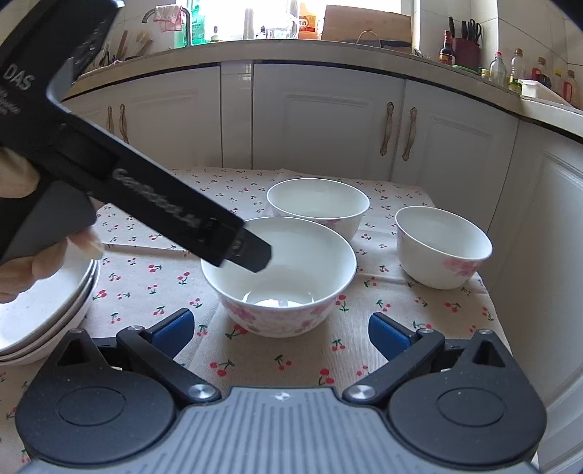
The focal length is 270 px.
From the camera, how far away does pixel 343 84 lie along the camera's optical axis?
0.57 m

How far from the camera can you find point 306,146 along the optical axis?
68.2 cm

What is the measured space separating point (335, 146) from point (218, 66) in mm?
385

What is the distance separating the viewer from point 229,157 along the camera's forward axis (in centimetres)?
73.0

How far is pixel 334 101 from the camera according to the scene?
0.60 metres

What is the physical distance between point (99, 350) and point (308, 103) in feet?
2.27

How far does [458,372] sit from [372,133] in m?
0.69

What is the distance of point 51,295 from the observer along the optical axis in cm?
21.1

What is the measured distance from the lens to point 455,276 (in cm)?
21.5

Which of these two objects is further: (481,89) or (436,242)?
(481,89)

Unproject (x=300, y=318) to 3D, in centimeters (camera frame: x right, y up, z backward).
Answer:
(1.1, -4.3, -16.5)

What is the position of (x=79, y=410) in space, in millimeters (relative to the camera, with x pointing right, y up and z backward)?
(-45, -36, -40)

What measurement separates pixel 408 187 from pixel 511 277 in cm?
45.9

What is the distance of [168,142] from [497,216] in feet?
3.44

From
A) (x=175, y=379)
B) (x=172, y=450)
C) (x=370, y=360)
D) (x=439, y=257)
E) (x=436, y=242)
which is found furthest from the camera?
(x=436, y=242)

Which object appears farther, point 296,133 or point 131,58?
point 131,58

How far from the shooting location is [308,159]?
70.1 centimetres

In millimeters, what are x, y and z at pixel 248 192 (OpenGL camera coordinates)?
(-56, 94, -436)

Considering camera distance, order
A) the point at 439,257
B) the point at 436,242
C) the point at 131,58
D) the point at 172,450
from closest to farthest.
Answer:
the point at 172,450 → the point at 439,257 → the point at 436,242 → the point at 131,58

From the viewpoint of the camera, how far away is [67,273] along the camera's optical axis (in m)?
0.24

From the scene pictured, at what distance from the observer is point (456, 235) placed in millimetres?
268

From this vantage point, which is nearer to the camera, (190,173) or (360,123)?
(190,173)

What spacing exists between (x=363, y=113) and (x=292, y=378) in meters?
0.65
